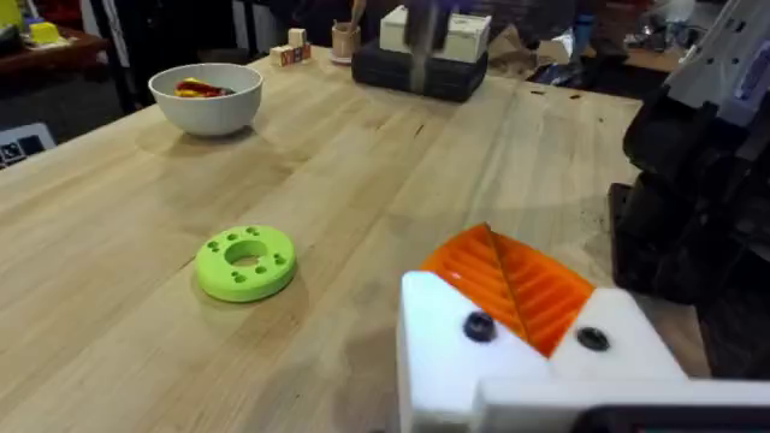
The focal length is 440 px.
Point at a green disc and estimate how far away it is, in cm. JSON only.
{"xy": [244, 259], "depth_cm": 41.7}
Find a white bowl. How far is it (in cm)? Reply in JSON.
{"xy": [209, 116], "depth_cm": 57.7}
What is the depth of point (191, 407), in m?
0.299
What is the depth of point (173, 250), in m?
0.428
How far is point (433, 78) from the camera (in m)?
0.782
